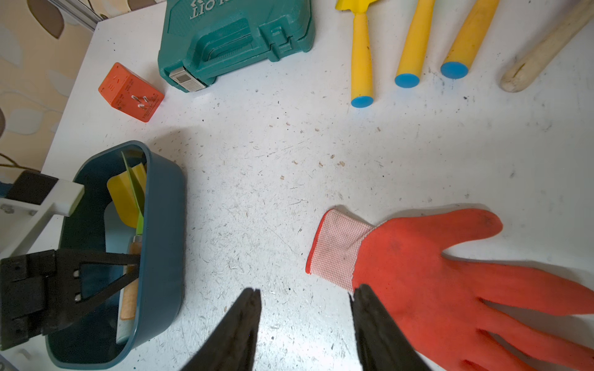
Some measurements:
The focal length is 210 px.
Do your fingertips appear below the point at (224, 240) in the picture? yes
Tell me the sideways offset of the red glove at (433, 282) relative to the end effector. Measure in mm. 111mm to the right
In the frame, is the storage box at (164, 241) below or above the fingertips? above
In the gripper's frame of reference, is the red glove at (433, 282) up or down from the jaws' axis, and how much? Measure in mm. 63mm down
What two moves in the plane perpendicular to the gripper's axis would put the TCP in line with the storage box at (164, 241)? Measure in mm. 176mm to the left / 93mm down
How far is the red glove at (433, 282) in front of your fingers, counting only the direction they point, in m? 0.061m
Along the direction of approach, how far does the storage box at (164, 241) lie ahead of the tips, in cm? 13.9cm
